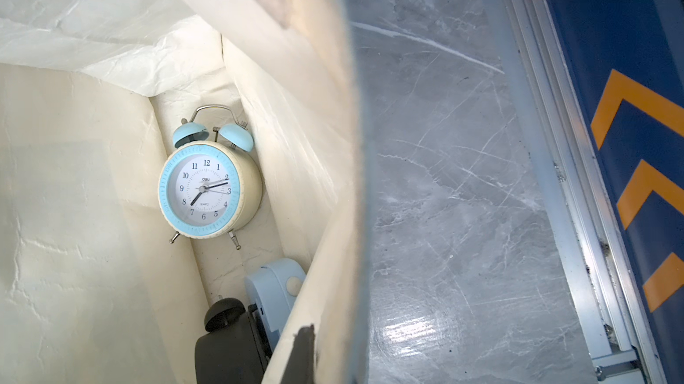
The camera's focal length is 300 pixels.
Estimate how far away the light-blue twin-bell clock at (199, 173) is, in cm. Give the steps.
True span ~ 9.1 cm
Opposite edges: (162, 169), (261, 180)
Span in pixels = sqrt((261 - 162)**2 + (180 - 169)**2) = 100 px
Depth = focal length * true span / span in pixels = 300 * 9.1 / 100 = 27.3 cm
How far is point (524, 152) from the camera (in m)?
0.29
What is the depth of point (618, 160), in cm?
30.3
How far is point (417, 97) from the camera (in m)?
0.30
